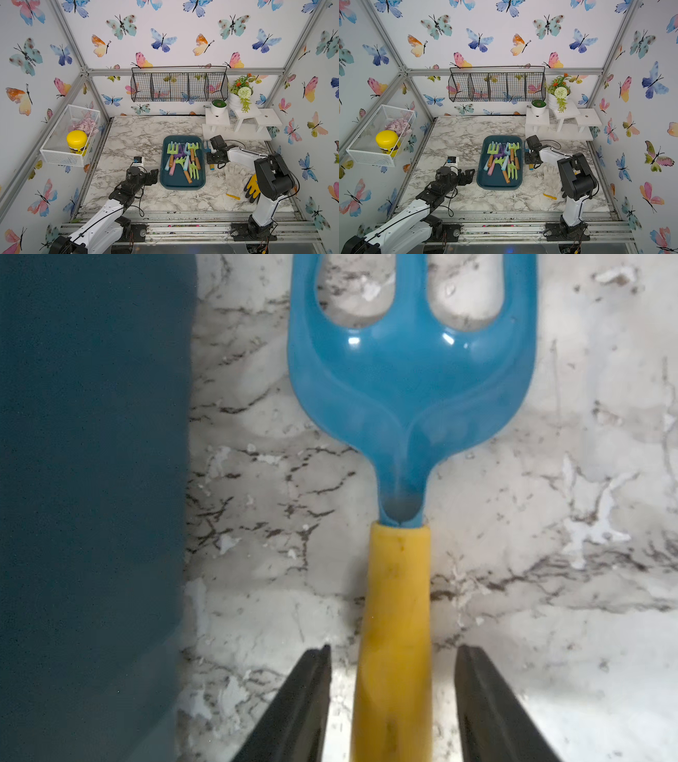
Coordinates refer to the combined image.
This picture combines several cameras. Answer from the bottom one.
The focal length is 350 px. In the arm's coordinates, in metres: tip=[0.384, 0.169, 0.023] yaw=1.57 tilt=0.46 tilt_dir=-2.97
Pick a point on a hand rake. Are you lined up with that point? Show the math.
Hand rake: pixel (410, 381)
Where the gripper would land: (385, 671)
Error right in the image ≈ 0.006 m
Error up in the image ≈ 0.075 m
Image right, in the arm's axes = (cos(yaw), sin(yaw)) = (cos(1.57), sin(1.57)) = (0.001, 1.000)
Image up, in the arm's axes = (-sin(yaw), cos(yaw)) = (-1.000, 0.001)
Move = error right × image right + error up × image up = 0.006 × (0.001, 1.000) + 0.075 × (-1.000, 0.001) = (-0.075, 0.006) m
New position = tip + move = (0.384, 0.169) + (-0.075, 0.006) = (0.309, 0.175) m
Length of the move = √((-0.075)² + 0.006²) = 0.075 m
Lined up (within 0.02 m)? 0.075 ≥ 0.02, so no
